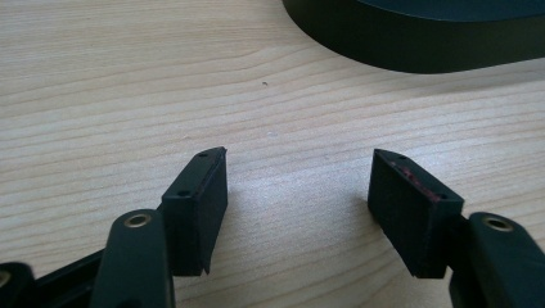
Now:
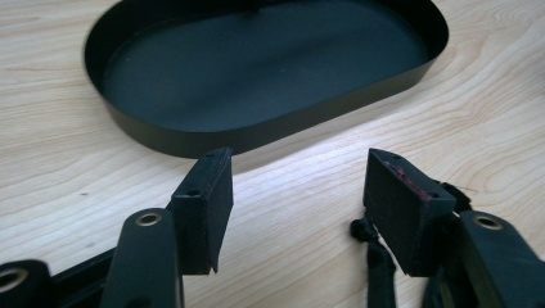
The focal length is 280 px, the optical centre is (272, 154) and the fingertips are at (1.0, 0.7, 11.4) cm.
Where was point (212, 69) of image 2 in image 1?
out of view
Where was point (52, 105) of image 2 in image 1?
[231, 0]
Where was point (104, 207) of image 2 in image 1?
[286, 100]
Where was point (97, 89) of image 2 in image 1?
out of view
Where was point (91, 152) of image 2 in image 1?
[271, 45]
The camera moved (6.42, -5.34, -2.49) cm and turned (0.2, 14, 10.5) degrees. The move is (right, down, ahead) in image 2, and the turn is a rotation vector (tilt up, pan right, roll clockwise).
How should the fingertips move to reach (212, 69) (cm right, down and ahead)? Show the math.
Match in image 1: out of view, so can't triangulate
Estimated depth ≈ 22.0 cm
Right of the camera = (x − centre x) × depth / focal length = (212 − 272) × 22.0 / 280 = -4.7 cm
Down from the camera = (y − centre y) × depth / focal length = (69 − 154) × 22.0 / 280 = -6.7 cm
Offset = (right, down, depth) − fingertips = (-4.7, -6.7, 22.0) − (1.0, 0.7, 11.4) = (-5.7, -7.4, 10.6) cm
Is that point where the fingertips would close? no
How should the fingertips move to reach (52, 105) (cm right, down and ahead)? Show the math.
Match in image 1: (231, 0)
Lens distortion: small
Without the rotation = (231, 0) rotated by (-0.2, -14, -10.5) degrees = (127, 6)
Parallax in y = 6 − 105 = -99 px
Pixels from centre = 6 − 154 = -148 px
Depth = (focal length × move down − pixels from centre × move ahead) / parallax = (280 × (-5.34) − (-148) × (-2.49)) / (-99) = (-1495.2 − 368.52) / (-99) = -1863.72 / (-99) = 18.8 cm
Right of the camera ≈ -15.0 cm
Down from the camera ≈ -3.3 cm
Offset = (right, down, depth) − fingertips = (-15.0, -3.3, 18.8) − (1.0, 0.7, 11.4) = (-16.0, -4.0, 7.4) cm
Is that point where the fingertips would close? no
